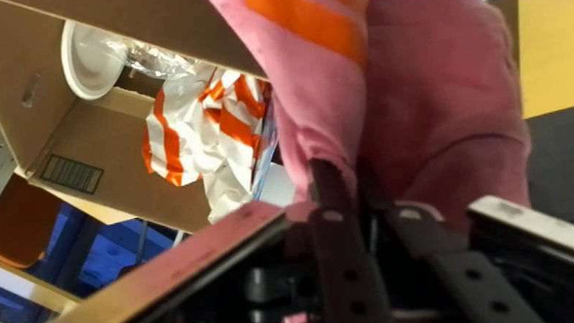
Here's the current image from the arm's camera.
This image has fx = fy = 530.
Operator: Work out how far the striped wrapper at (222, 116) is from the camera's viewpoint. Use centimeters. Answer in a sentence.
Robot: In this image, the depth of the striped wrapper at (222, 116) is roughly 60.8 cm.
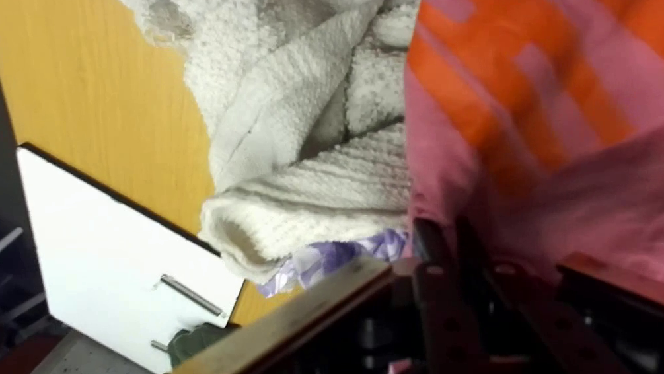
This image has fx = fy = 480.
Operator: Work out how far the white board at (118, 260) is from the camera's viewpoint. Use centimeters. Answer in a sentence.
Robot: In this image, the depth of the white board at (118, 260) is roughly 44.4 cm.
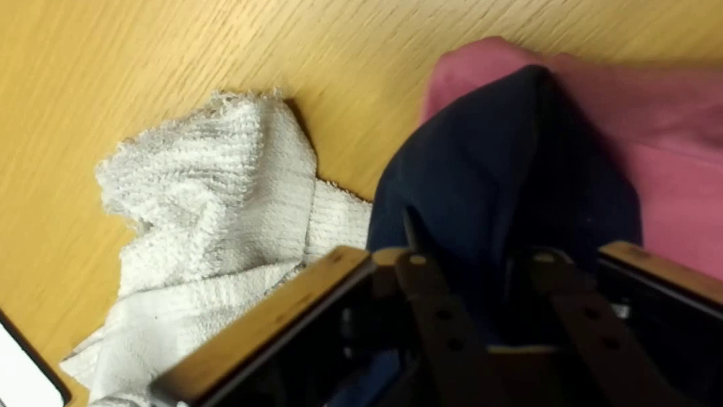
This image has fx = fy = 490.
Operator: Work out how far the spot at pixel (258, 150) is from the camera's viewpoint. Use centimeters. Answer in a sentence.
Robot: In this image, the depth of the spot at pixel (258, 150) is roughly 21.3 cm.
